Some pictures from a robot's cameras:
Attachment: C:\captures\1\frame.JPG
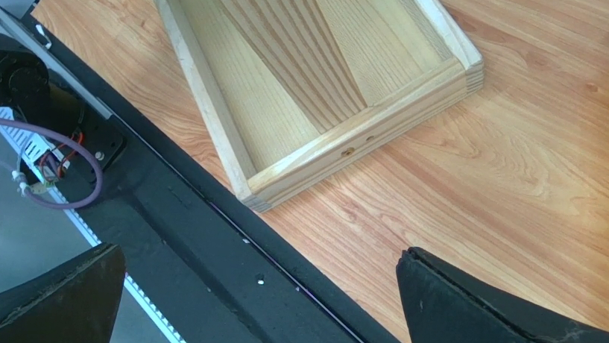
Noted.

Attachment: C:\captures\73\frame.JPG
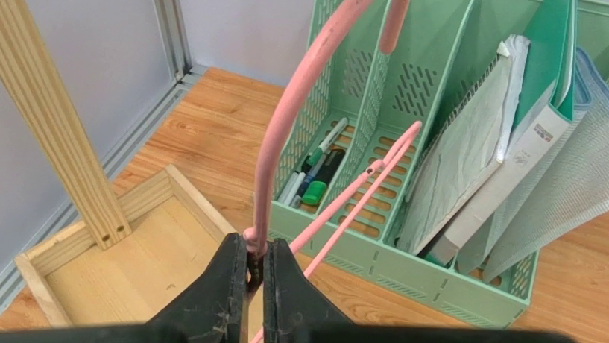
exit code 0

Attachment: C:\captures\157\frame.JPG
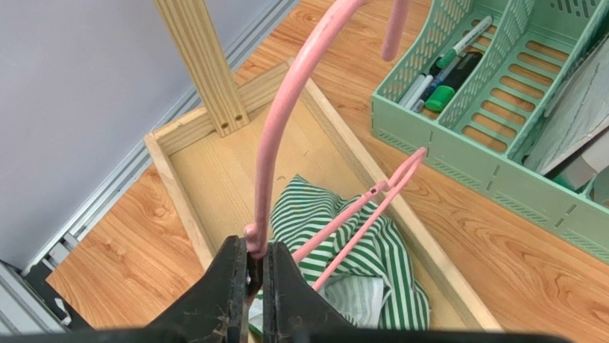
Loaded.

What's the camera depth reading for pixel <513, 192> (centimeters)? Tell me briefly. 55.7 centimetres, roughly.
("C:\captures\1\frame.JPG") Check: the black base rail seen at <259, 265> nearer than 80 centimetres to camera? Yes
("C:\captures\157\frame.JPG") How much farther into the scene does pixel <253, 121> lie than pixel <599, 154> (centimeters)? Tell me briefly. Depth difference is 24.1 centimetres.
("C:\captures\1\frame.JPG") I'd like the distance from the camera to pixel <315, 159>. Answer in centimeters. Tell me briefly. Estimated at 42.6 centimetres.
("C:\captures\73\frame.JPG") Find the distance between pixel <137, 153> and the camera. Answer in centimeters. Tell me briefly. Somewhere near 74.4 centimetres.
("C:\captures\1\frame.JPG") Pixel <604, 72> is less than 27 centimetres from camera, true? No
